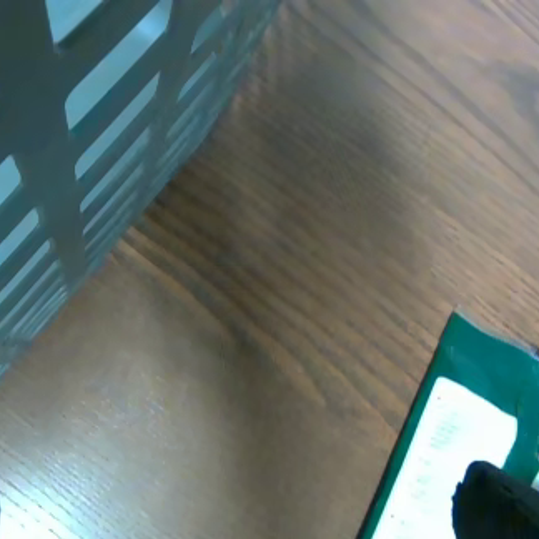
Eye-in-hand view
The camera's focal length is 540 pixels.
The side of the gripper that the green pack is on is the right.
Measured along the approach axis, the fingertips are short of the green pack by 0.17 meters.
